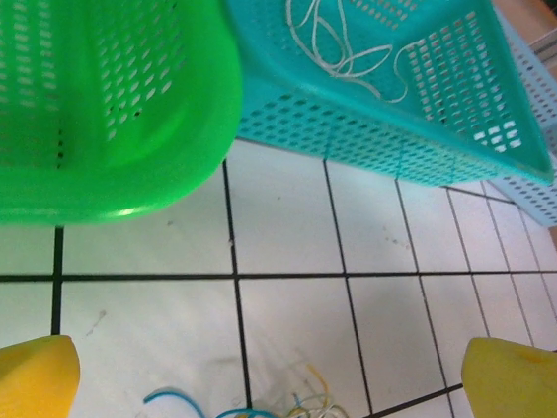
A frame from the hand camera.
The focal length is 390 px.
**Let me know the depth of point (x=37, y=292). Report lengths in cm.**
17.1 centimeters.

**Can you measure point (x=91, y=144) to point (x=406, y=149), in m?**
0.213 meters.

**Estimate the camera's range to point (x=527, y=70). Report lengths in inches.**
23.5 inches.

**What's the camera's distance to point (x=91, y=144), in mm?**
200 millimeters.

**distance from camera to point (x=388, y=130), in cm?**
25.2 centimeters.

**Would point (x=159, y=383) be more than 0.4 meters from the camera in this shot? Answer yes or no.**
No.

